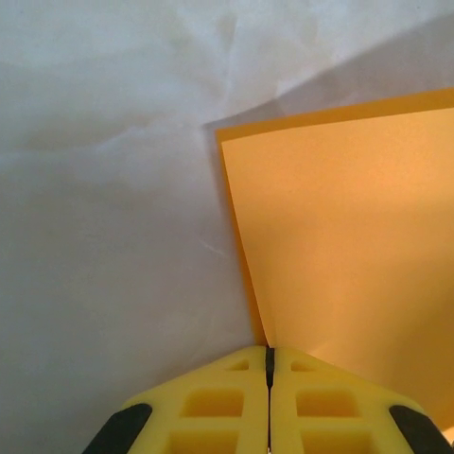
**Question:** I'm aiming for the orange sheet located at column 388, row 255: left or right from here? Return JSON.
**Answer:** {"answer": "right"}

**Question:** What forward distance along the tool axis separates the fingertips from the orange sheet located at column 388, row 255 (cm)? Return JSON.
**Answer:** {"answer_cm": 2.3}

